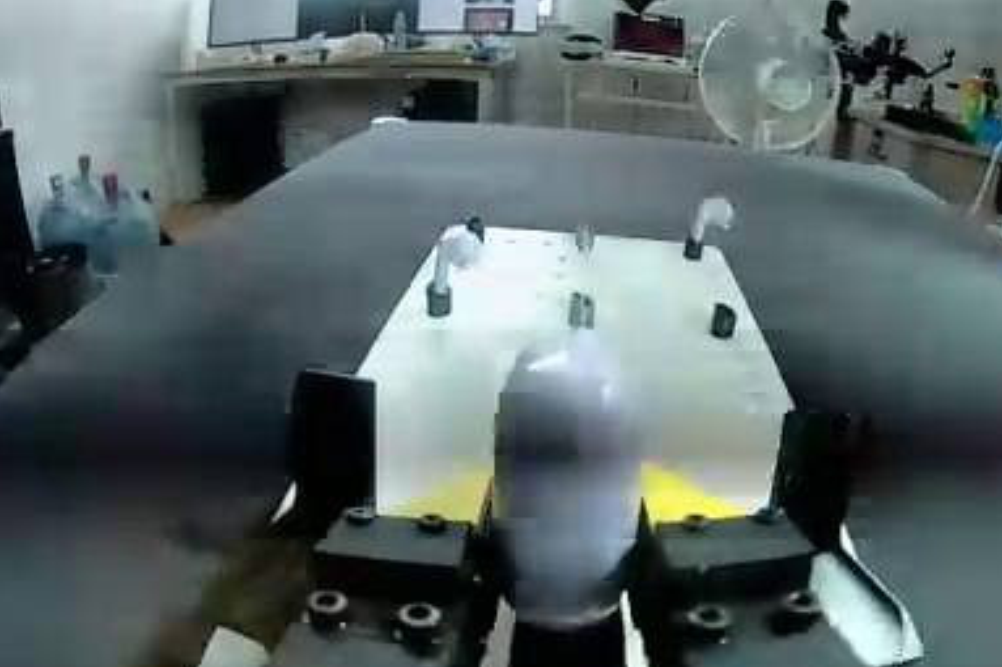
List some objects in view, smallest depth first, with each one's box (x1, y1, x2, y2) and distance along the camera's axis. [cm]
white board: [358, 228, 790, 510]; 18.8 cm
white electric fan: [699, 8, 840, 152]; 101.9 cm
plastic water bottle: [86, 175, 118, 282]; 136.9 cm
plastic water bottle: [112, 191, 157, 272]; 140.5 cm
computer monitor: [612, 10, 685, 60]; 231.8 cm

